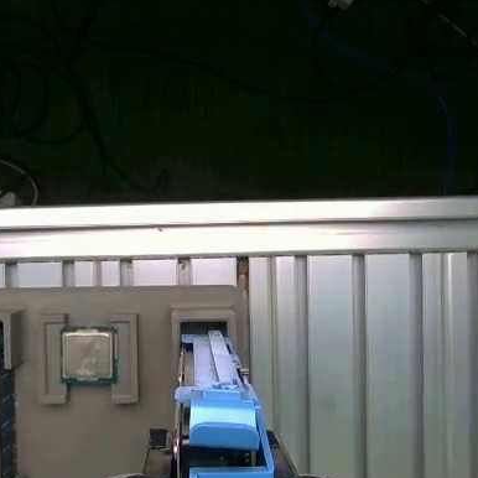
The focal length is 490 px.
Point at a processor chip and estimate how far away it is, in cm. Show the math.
Pixel: (88, 347)
Endpoints: (89, 328), (89, 382)
Span in pixels = 382 − 328 = 54 px
Actual span ≈ 3.5 cm
Depth = focal length × actual span ÷ span in pixels = 490 × 3.5 ÷ 54 = 31.8 cm
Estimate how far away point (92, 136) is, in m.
1.172
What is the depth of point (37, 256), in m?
0.337
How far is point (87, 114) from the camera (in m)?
1.171
